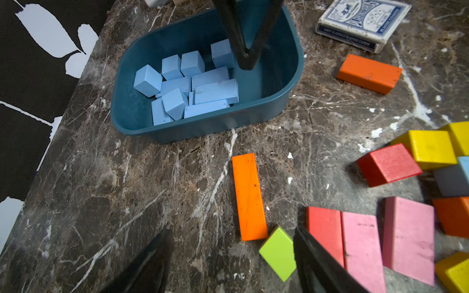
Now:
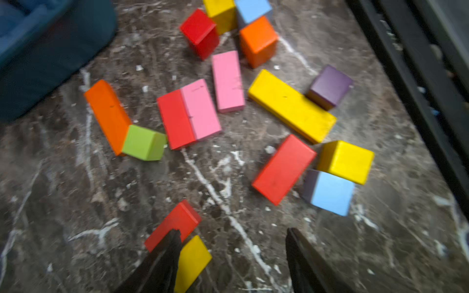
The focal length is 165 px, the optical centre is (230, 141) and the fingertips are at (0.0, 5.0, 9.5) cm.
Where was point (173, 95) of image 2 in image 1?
[330, 214]
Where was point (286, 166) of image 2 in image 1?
out of view
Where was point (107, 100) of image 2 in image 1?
[253, 177]
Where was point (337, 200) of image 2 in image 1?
out of view
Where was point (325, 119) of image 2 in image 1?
out of view
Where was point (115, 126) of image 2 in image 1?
[252, 208]
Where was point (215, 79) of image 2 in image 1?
[393, 226]
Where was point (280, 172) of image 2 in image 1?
out of view
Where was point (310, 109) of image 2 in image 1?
out of view
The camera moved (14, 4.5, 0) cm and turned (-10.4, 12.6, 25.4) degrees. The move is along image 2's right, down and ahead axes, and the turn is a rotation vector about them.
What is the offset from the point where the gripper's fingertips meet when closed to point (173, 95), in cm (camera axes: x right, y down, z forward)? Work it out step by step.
Same point in image 1: (330, 214)
Lens distortion: small
With the camera's turn undone = (330, 214) rotated by (10.4, -12.6, -25.4) degrees = (296, 141)
Parallax in x = 296 - 173 = 123 px
Pixels from centre = 296 - 230 = 66 px
Depth = (focal length * move right - pixels from centre * move ahead) / parallax = (165 * 14 - 66 * 0) / 123 = (2310 - 0) / 123 = 2310 / 123 = 18.8 cm
Right of the camera: about -6.5 cm
Down from the camera: about -4.9 cm
From the fingertips = (right, down, depth) - fingertips = (-6.5, -4.9, 18.8) - (0.0, 5.0, 9.5) = (-6.5, -9.9, 9.3) cm
Between the fingers? no
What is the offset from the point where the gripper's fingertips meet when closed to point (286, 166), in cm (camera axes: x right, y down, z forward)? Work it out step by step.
Same point in image 1: out of view, so can't triangulate
Depth by eye: about 15.3 cm
Right of the camera: about 5.2 cm
Down from the camera: about 2.1 cm
From the fingertips = (right, down, depth) - fingertips = (5.2, 2.1, 15.3) - (0.0, 5.0, 9.5) = (5.2, -2.9, 5.8) cm
Between the fingers? no
